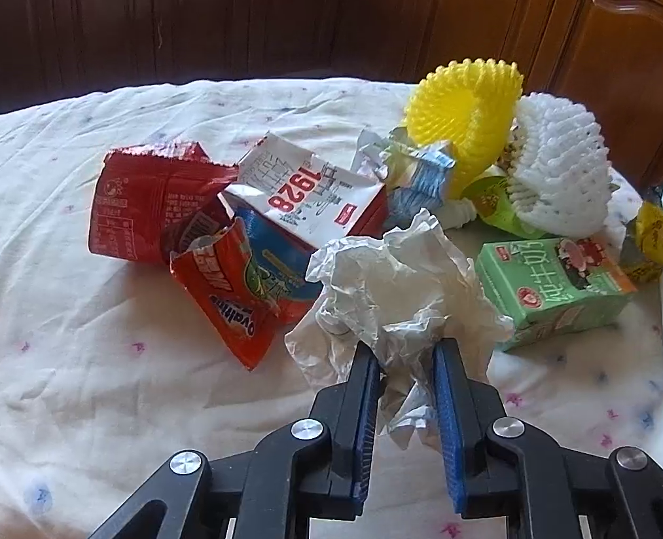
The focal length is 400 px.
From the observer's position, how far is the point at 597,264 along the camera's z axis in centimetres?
19.4

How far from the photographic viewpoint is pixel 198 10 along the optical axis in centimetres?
110.4

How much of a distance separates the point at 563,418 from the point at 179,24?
56.63 inches

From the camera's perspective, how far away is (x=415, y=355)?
104 millimetres

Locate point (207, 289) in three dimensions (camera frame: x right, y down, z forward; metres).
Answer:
(-0.054, 0.009, 0.170)

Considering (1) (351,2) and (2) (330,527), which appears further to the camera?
(1) (351,2)

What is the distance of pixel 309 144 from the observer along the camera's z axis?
0.30 meters

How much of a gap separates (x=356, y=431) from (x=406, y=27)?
4.130ft

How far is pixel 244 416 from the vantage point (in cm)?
16.1

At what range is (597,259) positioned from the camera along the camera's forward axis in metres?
0.20

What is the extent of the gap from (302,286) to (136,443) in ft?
0.37

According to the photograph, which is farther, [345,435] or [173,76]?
[173,76]

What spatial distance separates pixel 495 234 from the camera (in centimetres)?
24.9

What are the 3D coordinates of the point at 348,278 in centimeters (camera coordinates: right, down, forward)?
(0.5, 0.2, 11.0)

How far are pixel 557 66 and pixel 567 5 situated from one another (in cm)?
14.5

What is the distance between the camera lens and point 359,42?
4.238 feet

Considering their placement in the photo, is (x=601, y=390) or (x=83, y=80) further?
(x=83, y=80)

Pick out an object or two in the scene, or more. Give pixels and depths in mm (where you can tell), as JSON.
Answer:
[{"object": "green milk carton", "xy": [552, 289], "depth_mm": 181}, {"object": "white flowered tablecloth", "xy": [41, 390]}, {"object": "crumpled white paper ball", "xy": [394, 292], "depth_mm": 109}]
